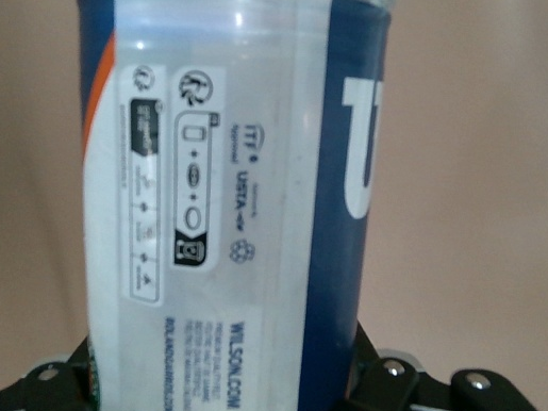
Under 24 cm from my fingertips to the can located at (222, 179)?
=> yes
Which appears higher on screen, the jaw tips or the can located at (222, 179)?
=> the can located at (222, 179)
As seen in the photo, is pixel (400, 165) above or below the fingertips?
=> above
